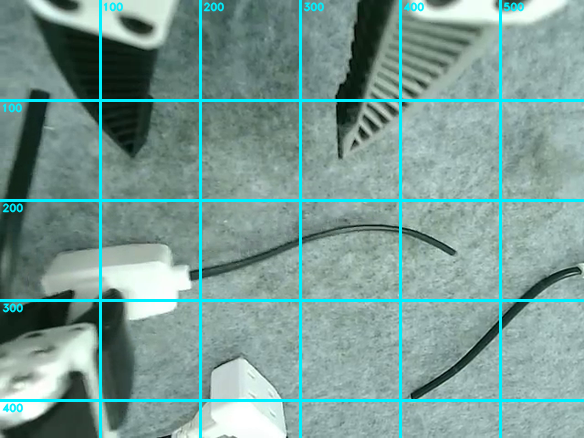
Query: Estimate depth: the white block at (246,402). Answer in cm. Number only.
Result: 20.1
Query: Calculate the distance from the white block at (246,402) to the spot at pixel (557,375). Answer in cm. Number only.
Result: 22.0
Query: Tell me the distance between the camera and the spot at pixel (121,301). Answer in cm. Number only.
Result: 14.9
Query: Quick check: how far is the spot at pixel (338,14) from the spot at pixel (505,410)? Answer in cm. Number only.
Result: 28.4
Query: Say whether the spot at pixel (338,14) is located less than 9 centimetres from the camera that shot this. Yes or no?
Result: No.
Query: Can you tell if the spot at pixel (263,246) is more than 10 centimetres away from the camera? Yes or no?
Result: Yes.
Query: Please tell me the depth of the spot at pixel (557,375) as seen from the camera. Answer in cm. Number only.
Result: 28.2
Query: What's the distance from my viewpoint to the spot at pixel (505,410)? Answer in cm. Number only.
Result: 29.0
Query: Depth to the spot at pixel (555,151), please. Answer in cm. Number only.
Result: 19.7
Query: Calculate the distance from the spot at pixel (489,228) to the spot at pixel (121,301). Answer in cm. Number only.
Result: 17.6
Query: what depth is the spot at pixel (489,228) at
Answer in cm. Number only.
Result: 21.2
